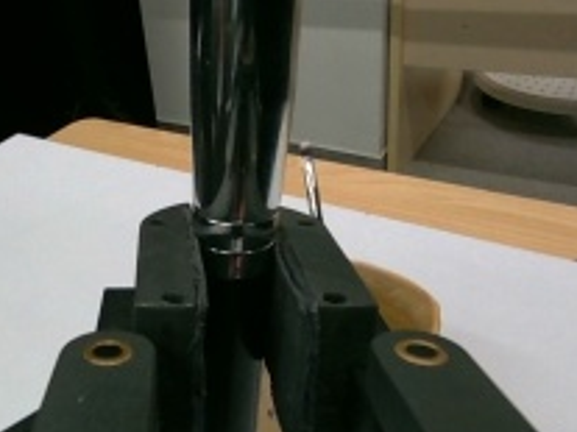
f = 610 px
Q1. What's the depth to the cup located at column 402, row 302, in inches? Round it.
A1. 11 inches

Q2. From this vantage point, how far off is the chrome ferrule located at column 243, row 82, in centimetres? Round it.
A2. 8 centimetres

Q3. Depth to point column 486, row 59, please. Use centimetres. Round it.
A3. 146 centimetres

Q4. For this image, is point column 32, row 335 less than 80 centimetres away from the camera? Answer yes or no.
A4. yes

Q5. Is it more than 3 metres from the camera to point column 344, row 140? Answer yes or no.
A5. no

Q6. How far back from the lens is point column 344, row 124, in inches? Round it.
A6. 64 inches

